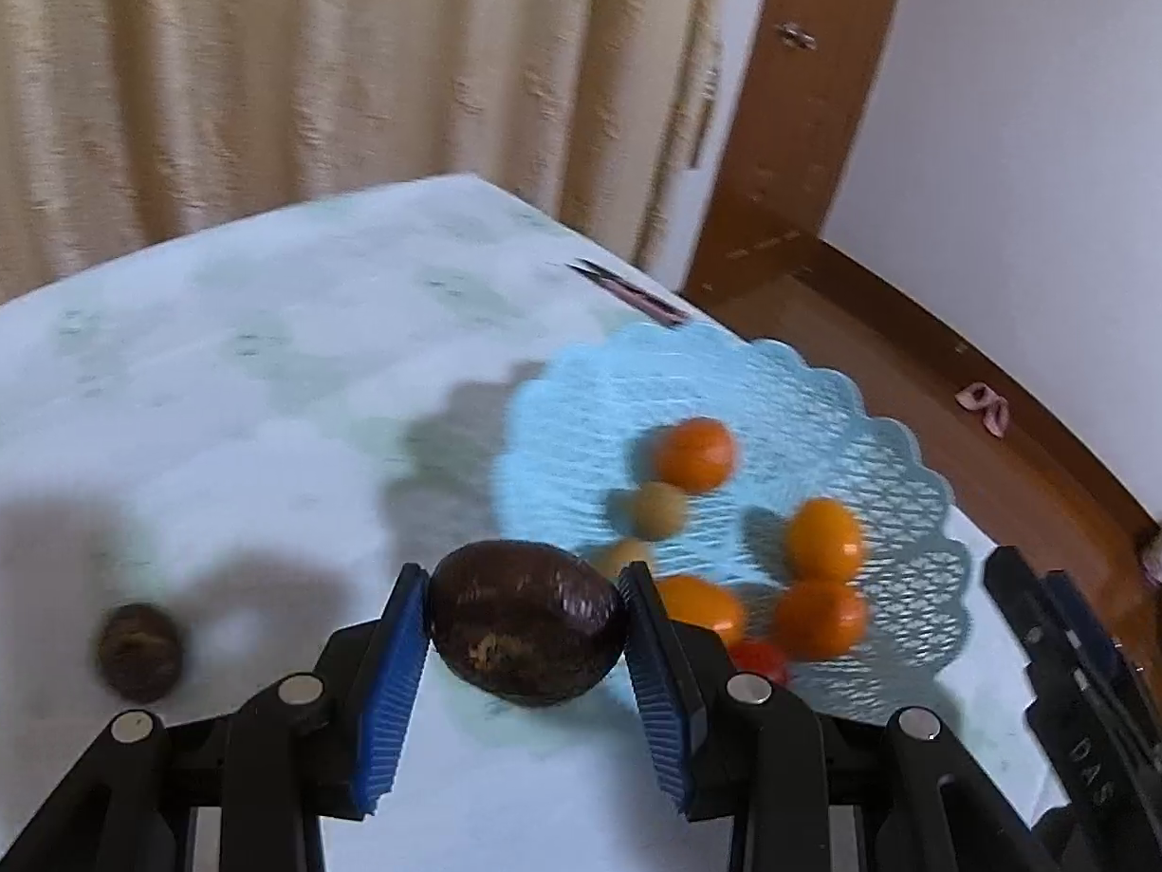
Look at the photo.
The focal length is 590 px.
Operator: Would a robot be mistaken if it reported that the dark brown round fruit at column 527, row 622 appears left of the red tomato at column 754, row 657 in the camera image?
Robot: no
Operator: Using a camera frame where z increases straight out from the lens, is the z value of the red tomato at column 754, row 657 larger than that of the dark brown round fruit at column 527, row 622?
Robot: yes
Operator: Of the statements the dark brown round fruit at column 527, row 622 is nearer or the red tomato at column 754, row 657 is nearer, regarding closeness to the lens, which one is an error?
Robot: the red tomato is nearer
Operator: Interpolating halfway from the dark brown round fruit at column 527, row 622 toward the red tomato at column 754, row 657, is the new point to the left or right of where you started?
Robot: right
